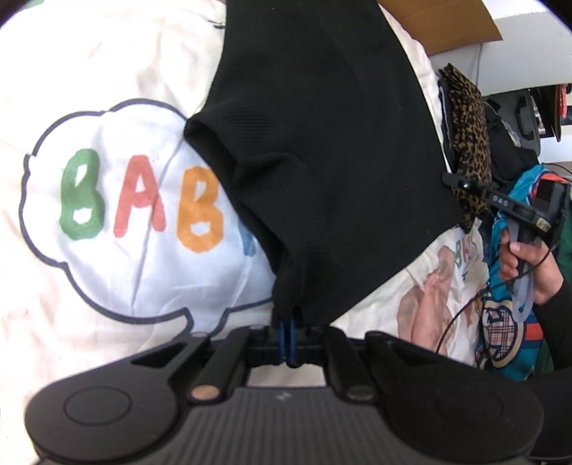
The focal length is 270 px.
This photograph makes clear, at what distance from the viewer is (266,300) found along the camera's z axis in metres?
0.16

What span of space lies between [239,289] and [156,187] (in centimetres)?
7.5

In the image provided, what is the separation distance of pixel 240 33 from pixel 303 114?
86mm

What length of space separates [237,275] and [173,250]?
4.0cm

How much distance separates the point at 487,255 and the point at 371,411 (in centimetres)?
68.4

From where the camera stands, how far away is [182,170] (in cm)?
13.4

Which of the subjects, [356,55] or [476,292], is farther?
[476,292]

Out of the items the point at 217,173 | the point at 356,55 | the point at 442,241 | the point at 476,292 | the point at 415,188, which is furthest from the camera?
the point at 476,292

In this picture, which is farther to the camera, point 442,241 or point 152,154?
point 442,241

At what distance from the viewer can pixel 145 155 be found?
0.398 ft

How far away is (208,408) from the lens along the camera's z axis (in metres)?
0.05

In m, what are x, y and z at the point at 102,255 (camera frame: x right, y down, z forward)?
(-0.091, 0.003, 0.108)

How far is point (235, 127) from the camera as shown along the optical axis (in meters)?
0.14

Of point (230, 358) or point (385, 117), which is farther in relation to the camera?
point (385, 117)

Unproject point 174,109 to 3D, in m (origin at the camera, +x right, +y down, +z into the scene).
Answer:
(-0.065, -0.084, 0.131)

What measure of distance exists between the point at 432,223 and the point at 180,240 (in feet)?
0.93

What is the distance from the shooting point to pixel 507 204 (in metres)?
0.24

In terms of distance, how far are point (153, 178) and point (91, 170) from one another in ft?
0.12

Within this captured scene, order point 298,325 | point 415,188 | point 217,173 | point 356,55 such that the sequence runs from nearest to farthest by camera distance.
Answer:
1. point 298,325
2. point 217,173
3. point 356,55
4. point 415,188

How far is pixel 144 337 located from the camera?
0.392 ft

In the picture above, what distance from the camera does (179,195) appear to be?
0.437ft

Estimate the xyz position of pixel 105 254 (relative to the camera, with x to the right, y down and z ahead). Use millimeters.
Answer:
(-89, 2, 109)

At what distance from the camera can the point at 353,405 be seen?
55 mm
